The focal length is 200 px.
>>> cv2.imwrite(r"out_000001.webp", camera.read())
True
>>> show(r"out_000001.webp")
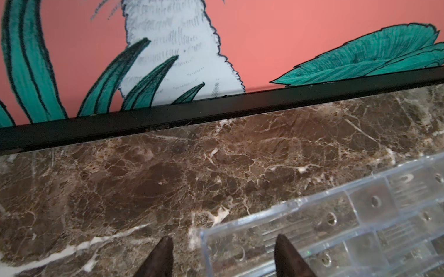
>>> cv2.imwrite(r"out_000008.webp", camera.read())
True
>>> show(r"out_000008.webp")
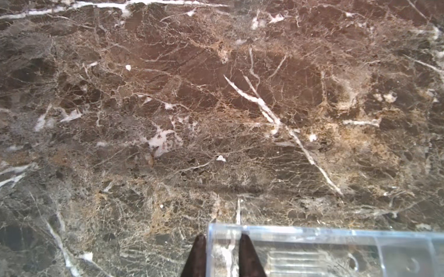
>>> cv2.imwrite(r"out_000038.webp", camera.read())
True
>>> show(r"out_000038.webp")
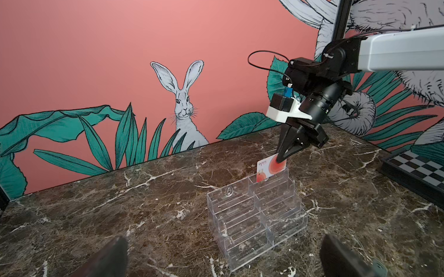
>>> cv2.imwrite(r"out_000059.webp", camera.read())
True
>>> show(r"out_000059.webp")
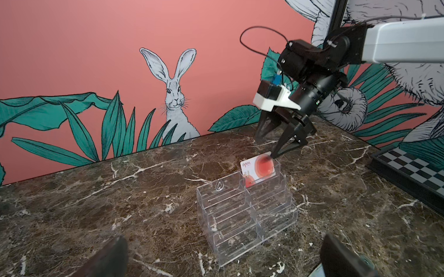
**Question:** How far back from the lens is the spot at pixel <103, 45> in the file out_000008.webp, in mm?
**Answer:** about 215 millimetres

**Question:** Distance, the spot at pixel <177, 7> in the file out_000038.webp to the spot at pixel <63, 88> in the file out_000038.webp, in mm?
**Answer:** about 362 millimetres

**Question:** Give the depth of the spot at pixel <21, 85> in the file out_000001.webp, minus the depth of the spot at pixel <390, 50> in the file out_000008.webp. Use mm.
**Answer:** -85 millimetres

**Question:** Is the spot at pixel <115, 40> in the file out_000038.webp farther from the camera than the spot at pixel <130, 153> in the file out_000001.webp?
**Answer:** yep

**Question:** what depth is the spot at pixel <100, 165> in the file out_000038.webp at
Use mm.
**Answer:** about 626 millimetres

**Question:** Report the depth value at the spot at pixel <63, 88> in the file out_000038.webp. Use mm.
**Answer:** about 507 millimetres

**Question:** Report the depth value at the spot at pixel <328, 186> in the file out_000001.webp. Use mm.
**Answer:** about 204 millimetres

